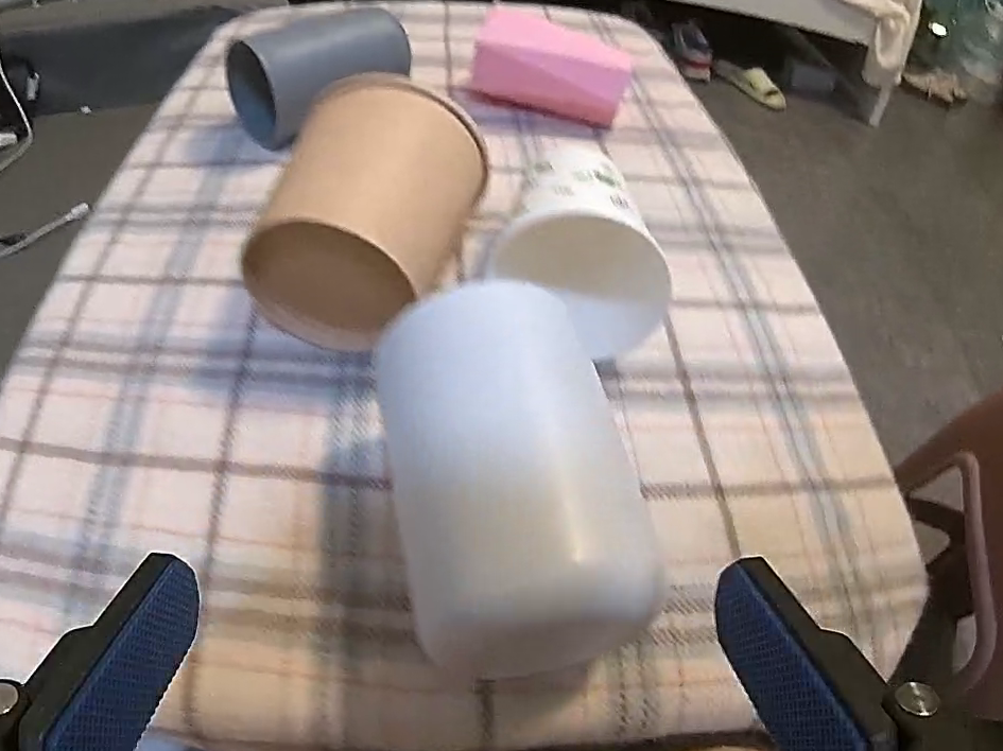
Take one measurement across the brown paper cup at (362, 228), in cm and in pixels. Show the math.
True size ≈ 11.6 cm
Opposite edges: (308, 341), (430, 90)
Size in pixels = sqrt((430 - 308)^2 + (341 - 90)^2) = 279 px
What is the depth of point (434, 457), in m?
0.169
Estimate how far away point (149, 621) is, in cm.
8.8
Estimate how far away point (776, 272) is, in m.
0.312
